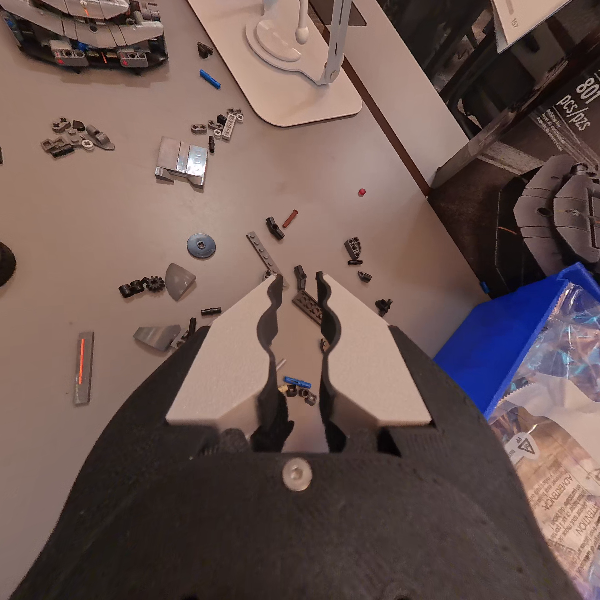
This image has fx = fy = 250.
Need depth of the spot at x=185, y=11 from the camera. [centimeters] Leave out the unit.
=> 29.3
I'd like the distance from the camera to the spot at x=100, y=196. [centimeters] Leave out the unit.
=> 20.9
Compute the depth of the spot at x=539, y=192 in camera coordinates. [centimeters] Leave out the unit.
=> 25.2
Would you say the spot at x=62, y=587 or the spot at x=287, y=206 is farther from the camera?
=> spot at x=287, y=206
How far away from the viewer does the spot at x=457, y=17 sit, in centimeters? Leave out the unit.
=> 140.5
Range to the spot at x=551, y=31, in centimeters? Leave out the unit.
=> 74.6
